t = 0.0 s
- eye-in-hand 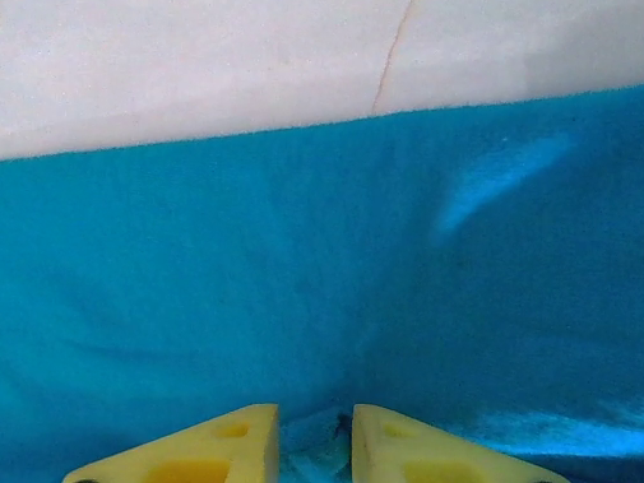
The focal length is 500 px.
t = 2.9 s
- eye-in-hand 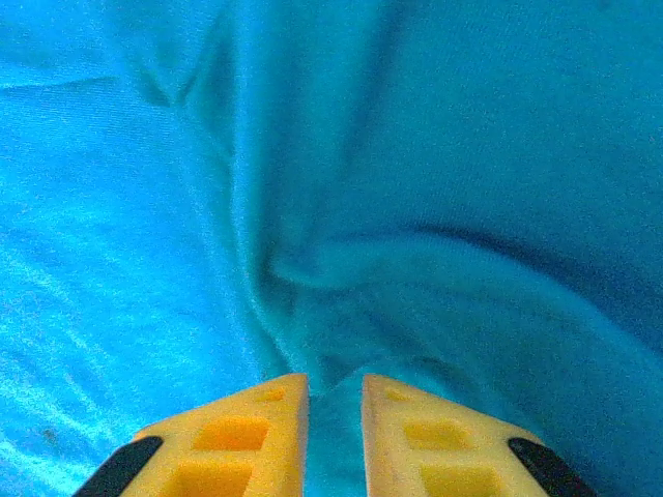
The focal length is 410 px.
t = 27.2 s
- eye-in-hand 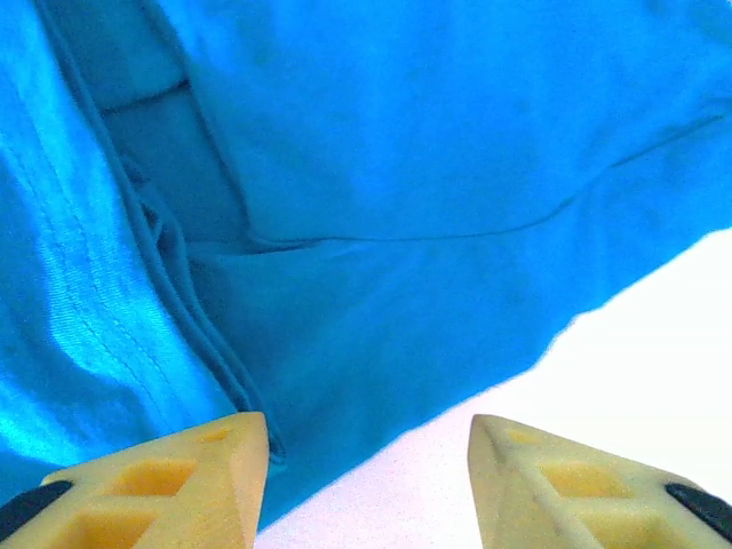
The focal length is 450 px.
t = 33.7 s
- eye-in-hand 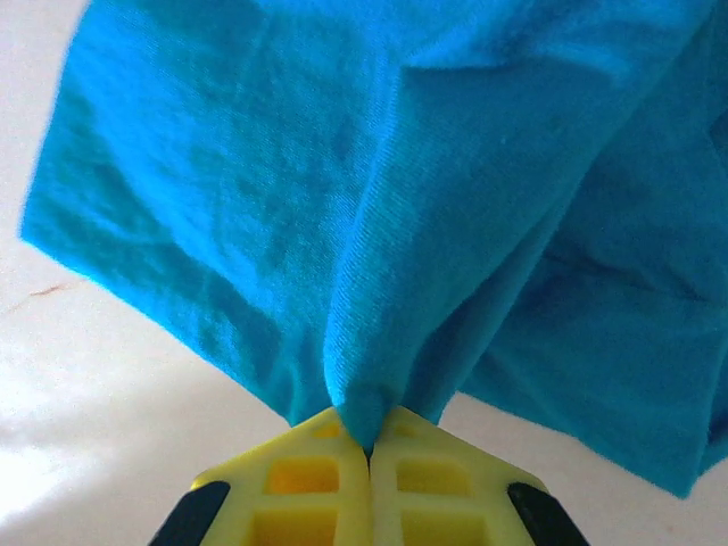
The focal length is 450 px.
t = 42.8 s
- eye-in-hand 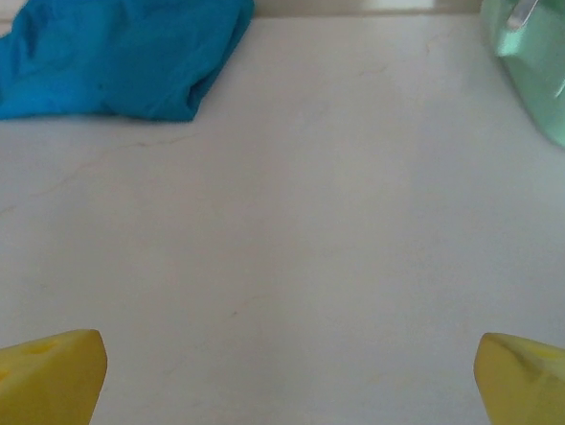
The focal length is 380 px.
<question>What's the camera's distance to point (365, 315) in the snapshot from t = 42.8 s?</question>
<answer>Depth: 16.9 cm.</answer>
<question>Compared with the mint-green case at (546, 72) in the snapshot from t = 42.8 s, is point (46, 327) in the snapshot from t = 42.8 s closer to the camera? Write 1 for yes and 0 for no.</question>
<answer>1</answer>
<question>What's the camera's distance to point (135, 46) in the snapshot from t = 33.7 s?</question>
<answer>About 13.5 cm.</answer>
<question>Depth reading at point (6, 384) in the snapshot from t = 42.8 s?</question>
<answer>It's roughly 6.6 cm from the lens.</answer>
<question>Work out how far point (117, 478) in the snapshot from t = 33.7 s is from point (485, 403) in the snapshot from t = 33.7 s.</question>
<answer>16.2 cm</answer>
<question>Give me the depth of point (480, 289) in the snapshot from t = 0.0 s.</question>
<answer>It's roughly 8.4 cm from the lens.</answer>
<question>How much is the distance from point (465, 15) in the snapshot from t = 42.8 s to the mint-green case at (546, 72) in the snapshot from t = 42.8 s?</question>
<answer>18.1 cm</answer>
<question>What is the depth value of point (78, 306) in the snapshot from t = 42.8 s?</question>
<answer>Around 18.9 cm.</answer>
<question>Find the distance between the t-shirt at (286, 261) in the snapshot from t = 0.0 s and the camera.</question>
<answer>10.3 cm, roughly.</answer>
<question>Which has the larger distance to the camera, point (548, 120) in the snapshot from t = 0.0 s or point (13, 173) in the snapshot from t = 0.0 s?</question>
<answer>Point (13, 173) in the snapshot from t = 0.0 s, by depth.</answer>
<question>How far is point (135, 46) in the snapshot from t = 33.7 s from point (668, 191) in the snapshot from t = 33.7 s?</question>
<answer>I get 16.3 cm.</answer>
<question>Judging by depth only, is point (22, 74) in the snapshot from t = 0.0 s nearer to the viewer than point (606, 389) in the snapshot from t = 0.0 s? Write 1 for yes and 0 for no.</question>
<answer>0</answer>
